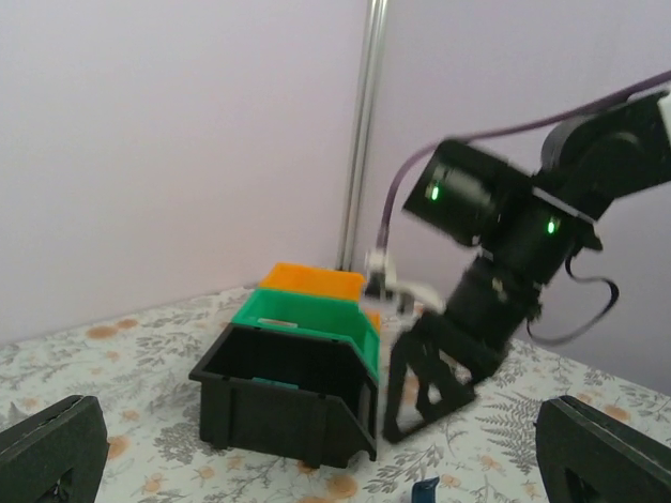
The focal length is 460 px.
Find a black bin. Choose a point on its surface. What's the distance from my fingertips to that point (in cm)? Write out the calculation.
Where the fingertips would meet: at (322, 423), depth: about 9.5 cm
Black bin: at (322, 430), depth: about 41.7 cm
Ahead = object depth - fingertip depth = 41.7 - 9.5 = 32.2 cm
Right of the fingertips: about 0.7 cm
Down from the fingertips: about 12.3 cm
Distance = sqrt(ahead^2 + right^2 + down^2) = sqrt(32.2^2 + 0.7^2 + 12.3^2) = 34.5 cm
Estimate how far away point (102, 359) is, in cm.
57.6
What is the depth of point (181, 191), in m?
0.710
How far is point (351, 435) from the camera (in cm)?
41.8
